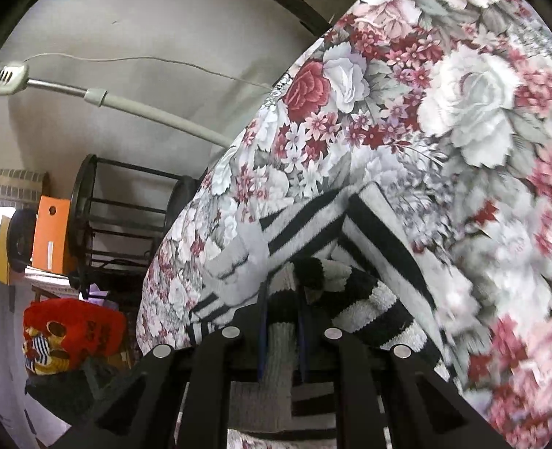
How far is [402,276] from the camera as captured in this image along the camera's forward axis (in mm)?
113

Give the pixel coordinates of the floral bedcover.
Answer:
(463, 112)

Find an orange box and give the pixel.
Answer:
(50, 236)

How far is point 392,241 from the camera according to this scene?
0.397 feet

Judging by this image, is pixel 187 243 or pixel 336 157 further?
pixel 187 243

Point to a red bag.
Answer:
(72, 331)

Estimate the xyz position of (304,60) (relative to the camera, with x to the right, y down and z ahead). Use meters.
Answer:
(0.030, -0.179, 0.195)

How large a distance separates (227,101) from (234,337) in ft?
2.156

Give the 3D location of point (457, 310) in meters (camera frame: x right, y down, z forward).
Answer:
(0.114, 0.053, 0.098)

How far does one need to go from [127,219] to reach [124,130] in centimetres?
53.4

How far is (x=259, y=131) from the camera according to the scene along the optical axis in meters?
0.234

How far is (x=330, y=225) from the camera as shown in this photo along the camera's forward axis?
7.12 inches

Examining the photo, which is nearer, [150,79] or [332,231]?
[332,231]

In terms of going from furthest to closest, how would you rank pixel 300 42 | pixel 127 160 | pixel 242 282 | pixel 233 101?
pixel 127 160 → pixel 233 101 → pixel 300 42 → pixel 242 282

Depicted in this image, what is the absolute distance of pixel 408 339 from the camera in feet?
0.309

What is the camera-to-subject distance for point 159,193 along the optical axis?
35.65 inches

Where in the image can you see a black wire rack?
[109,218]

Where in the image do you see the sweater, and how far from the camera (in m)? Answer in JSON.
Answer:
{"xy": [310, 225], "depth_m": 0.198}

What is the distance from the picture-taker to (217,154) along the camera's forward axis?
664 mm

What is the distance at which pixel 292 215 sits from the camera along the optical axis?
0.214 m

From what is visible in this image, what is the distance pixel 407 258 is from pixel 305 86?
16.9 centimetres

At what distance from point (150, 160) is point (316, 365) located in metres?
0.867
